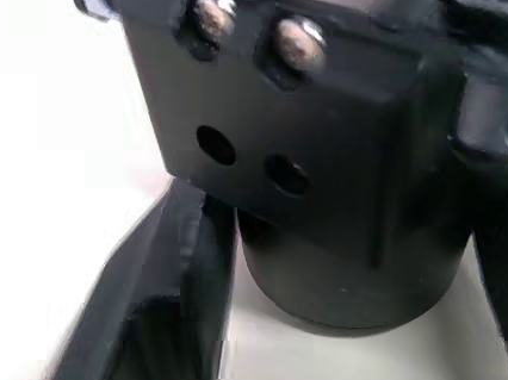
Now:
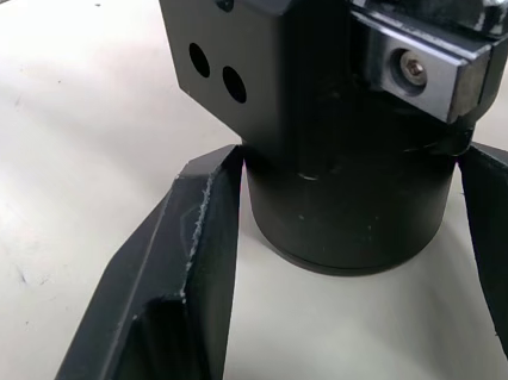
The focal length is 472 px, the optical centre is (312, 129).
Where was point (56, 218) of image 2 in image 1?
[7, 351]
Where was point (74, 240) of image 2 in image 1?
[43, 372]
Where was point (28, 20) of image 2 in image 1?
out of view
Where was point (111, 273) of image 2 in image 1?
on the gripper
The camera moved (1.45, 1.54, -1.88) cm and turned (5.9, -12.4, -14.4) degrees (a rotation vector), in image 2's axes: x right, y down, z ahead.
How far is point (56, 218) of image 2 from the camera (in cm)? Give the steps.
Same point in image 1: (7, 351)
Lens distortion: too large to triangulate
Depth by eye ≈ 11.0 cm
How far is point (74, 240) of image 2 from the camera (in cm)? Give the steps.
Same point in image 1: (43, 372)
Lens distortion: small
Without the rotation = (43, 372) rotated by (-5.9, 12.4, 14.4) degrees = (102, 347)
Shift in y = 347 - 240 = 107 px
Pixels from centre = 347 - 129 = 218 px
Depth = (focal length · move down - pixels from centre · move ahead) / shift = (472 · 1.54 - 218 · (-1.88)) / 107 = (726.88 - (-409.84)) / 107 = 1136.72 / 107 = 10.6 cm
